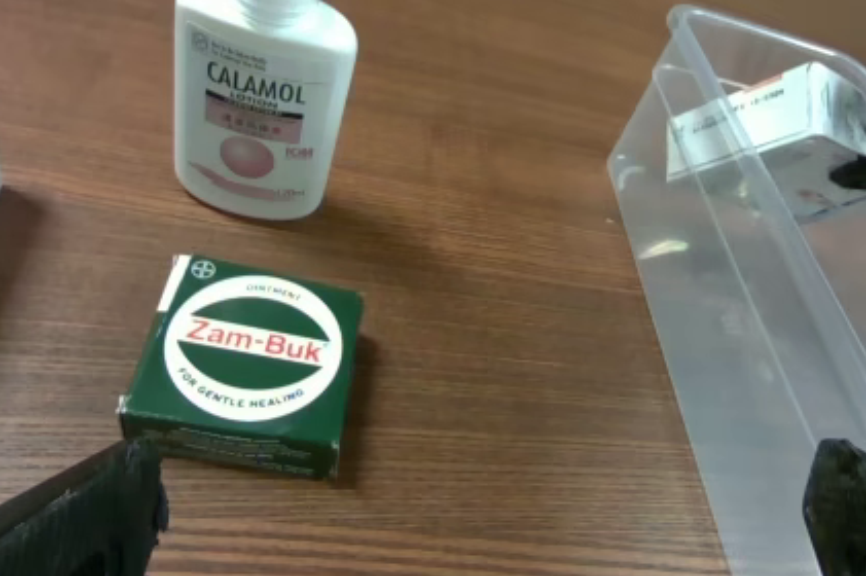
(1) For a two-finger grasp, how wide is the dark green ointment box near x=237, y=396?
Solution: about 0.064 meters
